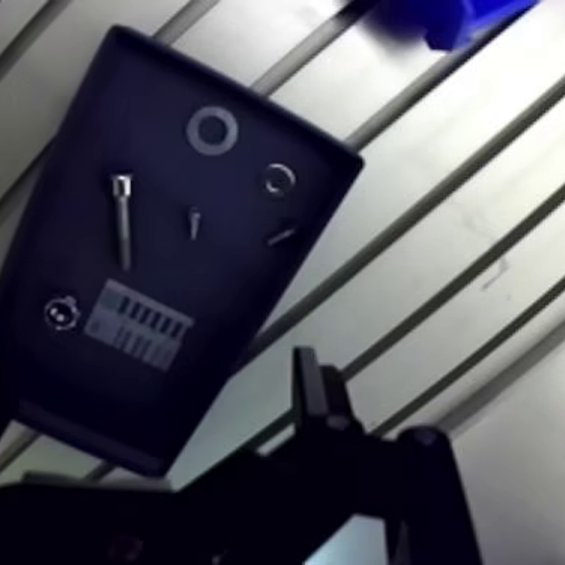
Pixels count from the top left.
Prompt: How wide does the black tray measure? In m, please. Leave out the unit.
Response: 0.13

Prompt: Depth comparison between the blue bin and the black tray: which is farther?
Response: black tray

